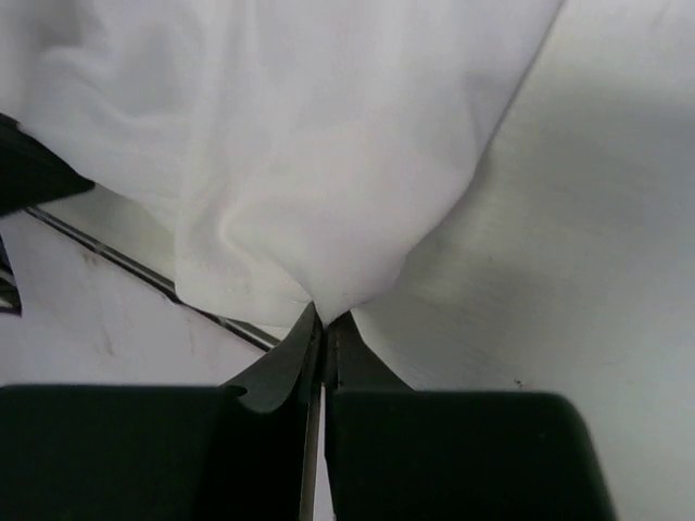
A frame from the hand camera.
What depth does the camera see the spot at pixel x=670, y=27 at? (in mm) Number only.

98

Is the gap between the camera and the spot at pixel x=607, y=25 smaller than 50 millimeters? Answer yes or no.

No.

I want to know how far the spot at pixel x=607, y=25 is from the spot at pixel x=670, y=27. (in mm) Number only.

13

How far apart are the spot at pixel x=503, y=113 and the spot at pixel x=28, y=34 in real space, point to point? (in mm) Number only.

217

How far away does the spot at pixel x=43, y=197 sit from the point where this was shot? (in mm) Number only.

178

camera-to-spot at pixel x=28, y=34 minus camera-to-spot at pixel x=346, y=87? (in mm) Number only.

64

